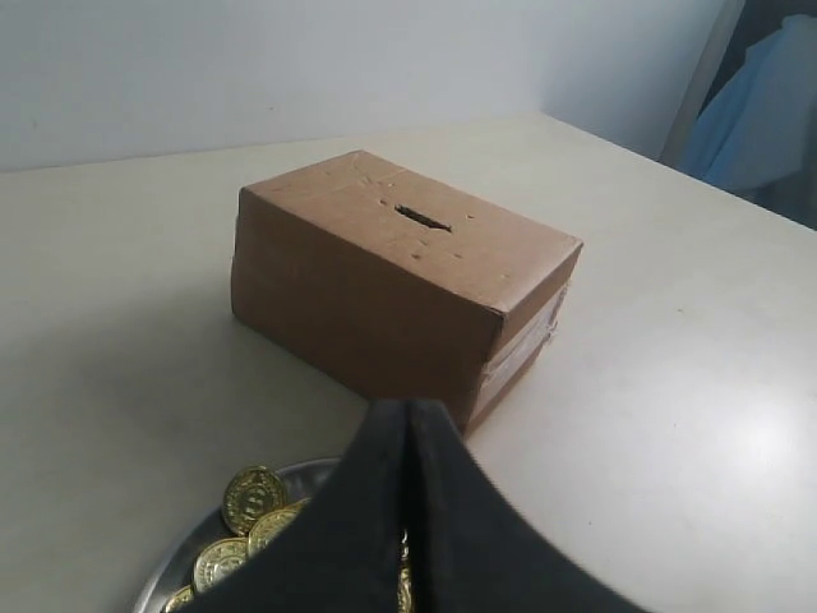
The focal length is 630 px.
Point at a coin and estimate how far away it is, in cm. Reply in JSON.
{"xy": [257, 492], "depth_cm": 31.6}
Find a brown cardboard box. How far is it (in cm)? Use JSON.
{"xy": [406, 286], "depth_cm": 35.8}
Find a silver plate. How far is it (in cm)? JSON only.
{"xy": [304, 478], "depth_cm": 33.5}
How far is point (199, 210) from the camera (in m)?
0.59
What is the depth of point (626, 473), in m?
0.40
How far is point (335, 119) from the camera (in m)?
0.81
